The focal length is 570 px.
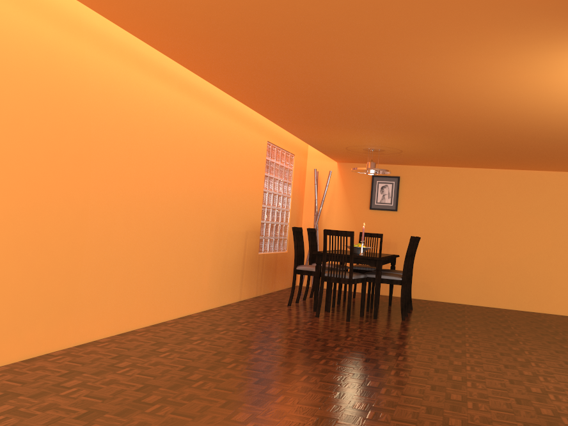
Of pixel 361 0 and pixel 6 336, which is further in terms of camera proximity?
pixel 6 336

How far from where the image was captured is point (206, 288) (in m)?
4.98

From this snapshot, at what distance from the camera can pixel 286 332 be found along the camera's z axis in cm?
426

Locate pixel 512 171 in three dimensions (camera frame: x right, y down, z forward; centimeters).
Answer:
(281, -51, 703)

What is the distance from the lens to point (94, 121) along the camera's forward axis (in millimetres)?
3335

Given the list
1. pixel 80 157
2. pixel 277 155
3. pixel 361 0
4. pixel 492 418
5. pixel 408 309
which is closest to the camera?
pixel 361 0

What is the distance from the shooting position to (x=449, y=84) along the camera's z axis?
11.1ft

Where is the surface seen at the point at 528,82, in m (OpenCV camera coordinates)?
(1.38, -0.73, 3.24)

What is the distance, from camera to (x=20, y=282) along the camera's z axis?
285 cm

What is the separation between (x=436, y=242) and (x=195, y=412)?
17.9 feet

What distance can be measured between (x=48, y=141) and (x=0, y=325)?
97cm

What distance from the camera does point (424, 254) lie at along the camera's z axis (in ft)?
23.9

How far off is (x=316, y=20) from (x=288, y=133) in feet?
14.4

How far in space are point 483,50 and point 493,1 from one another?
22.9 inches

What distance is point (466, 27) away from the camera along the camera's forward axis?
2.47 m

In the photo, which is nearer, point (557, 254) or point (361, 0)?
point (361, 0)

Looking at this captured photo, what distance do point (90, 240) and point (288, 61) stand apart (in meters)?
1.57

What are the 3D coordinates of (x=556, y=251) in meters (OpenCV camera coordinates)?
(3.27, 0.47, 6.84)

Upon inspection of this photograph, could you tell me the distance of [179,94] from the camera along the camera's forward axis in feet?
14.1

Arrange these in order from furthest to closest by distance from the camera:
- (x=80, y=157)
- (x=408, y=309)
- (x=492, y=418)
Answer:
(x=408, y=309) → (x=80, y=157) → (x=492, y=418)

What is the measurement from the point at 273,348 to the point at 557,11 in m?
2.46

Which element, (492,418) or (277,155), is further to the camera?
(277,155)

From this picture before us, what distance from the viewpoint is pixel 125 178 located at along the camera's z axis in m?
3.67
